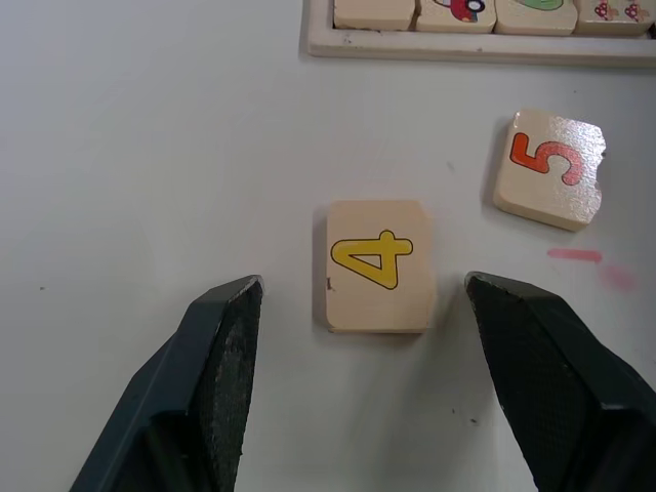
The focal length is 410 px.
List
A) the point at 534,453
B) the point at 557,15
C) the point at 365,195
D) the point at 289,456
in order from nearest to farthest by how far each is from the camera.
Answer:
1. the point at 534,453
2. the point at 289,456
3. the point at 365,195
4. the point at 557,15

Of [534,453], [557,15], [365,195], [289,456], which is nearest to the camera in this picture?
[534,453]

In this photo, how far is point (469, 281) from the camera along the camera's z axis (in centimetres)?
9.9

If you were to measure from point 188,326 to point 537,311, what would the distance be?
60 mm

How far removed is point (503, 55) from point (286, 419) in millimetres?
131

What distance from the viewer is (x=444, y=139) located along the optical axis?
122mm

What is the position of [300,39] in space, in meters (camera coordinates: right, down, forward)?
(-0.009, -0.071, 0.138)

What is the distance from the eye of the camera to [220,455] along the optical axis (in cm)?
6.3

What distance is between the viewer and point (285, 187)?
0.379ft

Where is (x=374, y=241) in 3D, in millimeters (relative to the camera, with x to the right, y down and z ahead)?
(12, -1, 107)

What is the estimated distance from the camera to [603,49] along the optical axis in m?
0.14

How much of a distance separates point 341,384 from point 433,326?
2.7 centimetres

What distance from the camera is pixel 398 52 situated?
0.438 feet

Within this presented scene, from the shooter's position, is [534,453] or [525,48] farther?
[525,48]

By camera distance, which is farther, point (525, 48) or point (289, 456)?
point (525, 48)

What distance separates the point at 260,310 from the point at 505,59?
11.5cm

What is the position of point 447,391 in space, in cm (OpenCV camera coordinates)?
(2.8, 3.4, 9.5)

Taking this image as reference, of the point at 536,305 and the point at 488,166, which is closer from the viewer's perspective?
the point at 536,305

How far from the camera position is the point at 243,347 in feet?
0.26

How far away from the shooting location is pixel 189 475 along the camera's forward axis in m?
0.06

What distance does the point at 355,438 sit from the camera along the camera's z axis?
0.297 ft

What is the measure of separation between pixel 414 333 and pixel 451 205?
0.126 feet

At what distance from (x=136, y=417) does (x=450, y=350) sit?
7.1 centimetres
